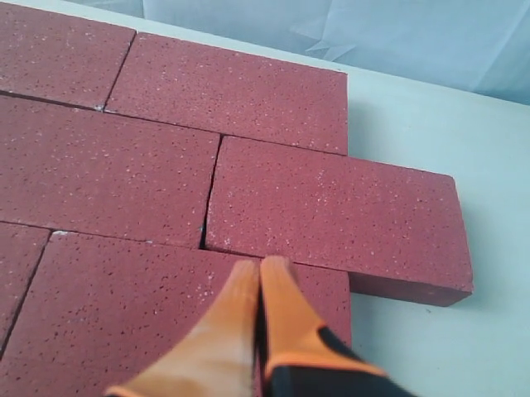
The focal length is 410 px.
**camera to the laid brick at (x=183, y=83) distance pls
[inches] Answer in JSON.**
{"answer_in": 16.3}

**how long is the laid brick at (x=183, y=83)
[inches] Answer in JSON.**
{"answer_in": 9.2}

